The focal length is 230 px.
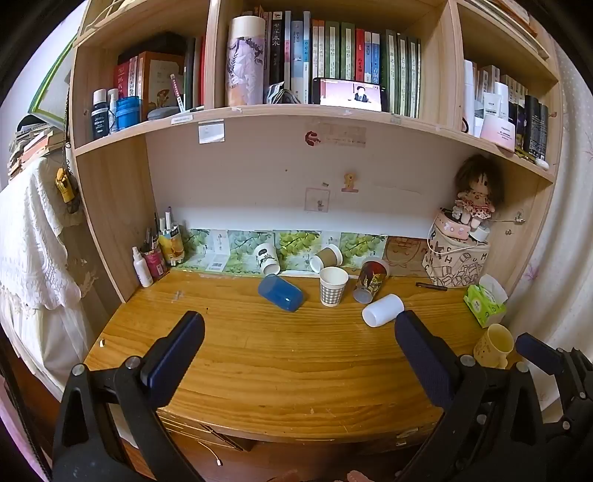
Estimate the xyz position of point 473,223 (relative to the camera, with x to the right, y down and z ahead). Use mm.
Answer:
(521, -71, 524)

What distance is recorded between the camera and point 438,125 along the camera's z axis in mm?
261

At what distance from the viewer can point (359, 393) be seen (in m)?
0.354

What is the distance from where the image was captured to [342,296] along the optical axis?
0.589m

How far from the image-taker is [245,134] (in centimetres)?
55.4

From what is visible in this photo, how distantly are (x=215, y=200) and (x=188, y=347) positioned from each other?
632 millimetres

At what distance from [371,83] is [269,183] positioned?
1.268ft

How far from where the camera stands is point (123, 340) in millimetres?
409

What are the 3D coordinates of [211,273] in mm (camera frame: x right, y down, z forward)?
(-262, 80, 660)

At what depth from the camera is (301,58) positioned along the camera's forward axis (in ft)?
1.053

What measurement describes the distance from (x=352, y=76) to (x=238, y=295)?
585 millimetres

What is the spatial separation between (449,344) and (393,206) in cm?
42.4

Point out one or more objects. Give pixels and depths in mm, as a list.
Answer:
- wooden desk [282, 356]: 433 mm

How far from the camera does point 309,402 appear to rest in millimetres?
342

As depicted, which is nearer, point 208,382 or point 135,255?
point 208,382

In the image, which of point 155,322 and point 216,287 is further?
point 216,287

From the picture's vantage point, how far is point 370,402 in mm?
335

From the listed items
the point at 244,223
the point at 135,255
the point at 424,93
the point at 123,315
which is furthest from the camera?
the point at 244,223
